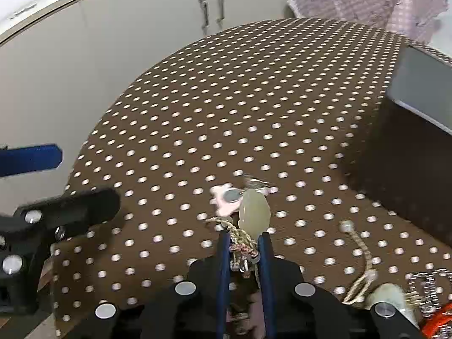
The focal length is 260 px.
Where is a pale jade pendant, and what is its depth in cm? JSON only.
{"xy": [254, 211], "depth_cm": 13.3}
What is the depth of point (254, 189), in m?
0.151
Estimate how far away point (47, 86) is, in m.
0.457
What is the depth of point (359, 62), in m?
0.245
